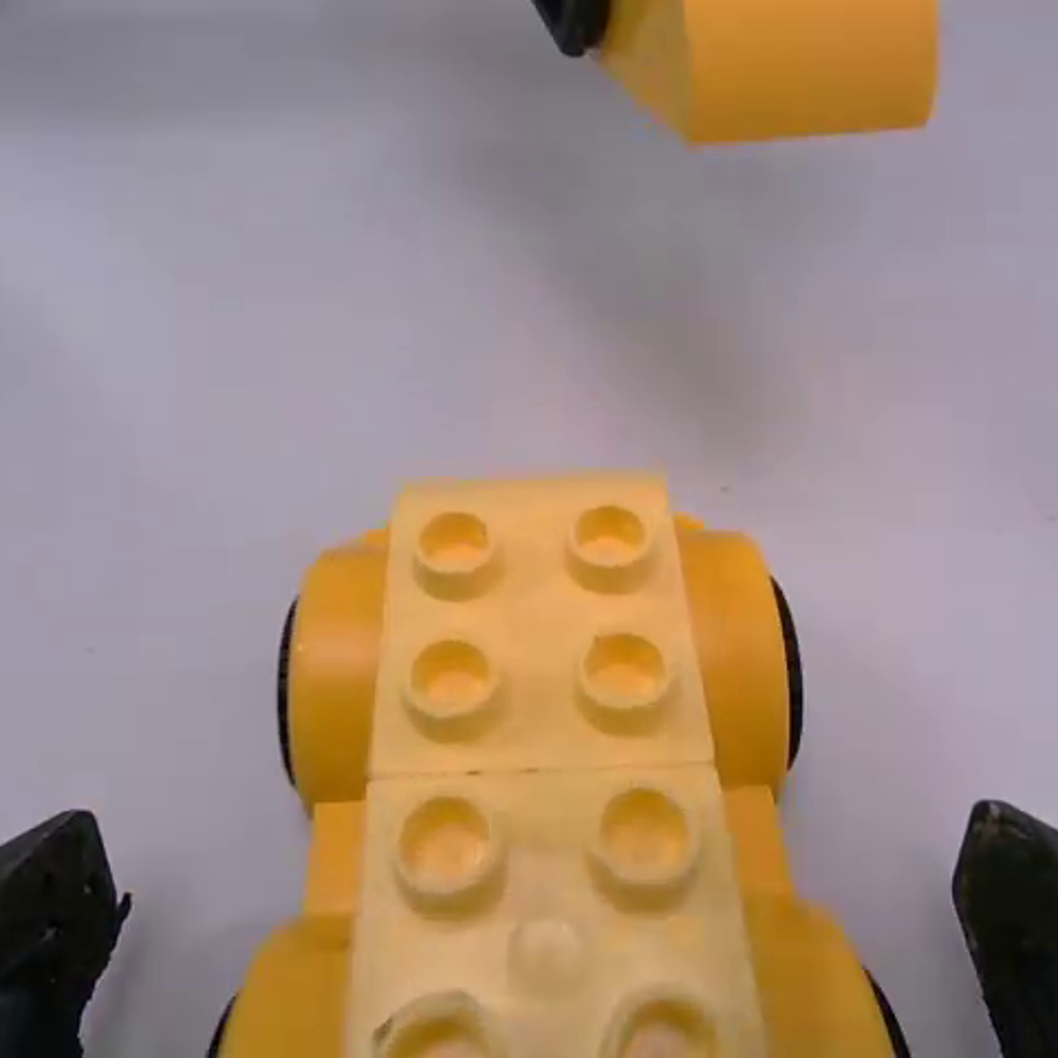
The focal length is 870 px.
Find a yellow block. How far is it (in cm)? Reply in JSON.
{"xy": [719, 67], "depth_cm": 10.3}
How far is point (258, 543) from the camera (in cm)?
14.7
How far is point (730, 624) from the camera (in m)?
0.097
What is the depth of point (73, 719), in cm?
12.6
